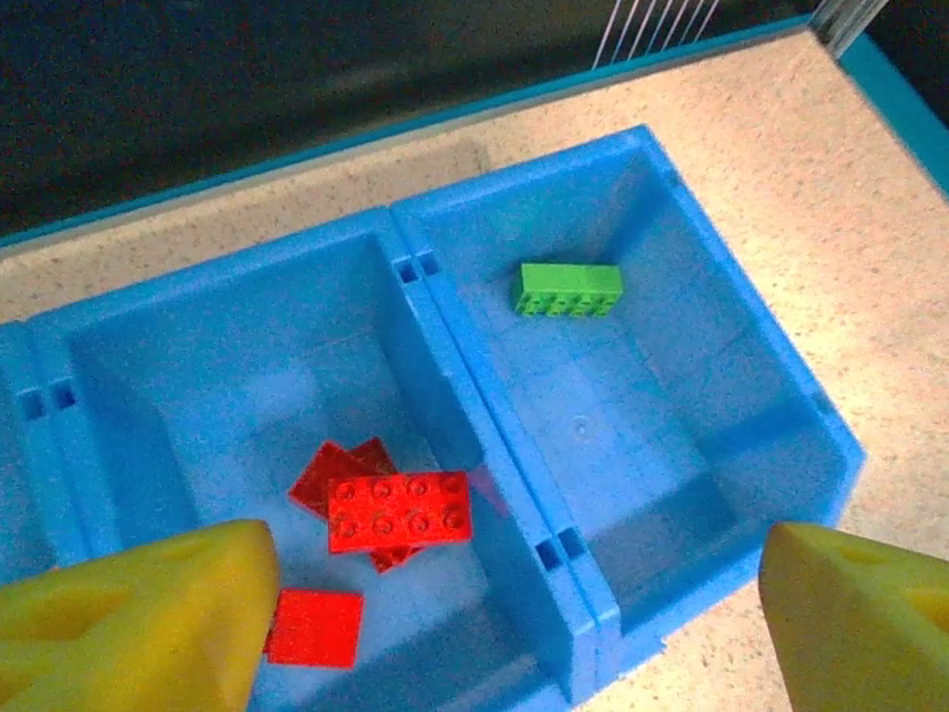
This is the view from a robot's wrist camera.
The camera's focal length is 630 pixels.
Find the left/right offset of the tray seen at (456, 365) relative to the tips of the gripper. [cm]
Left 2.6 centimetres.

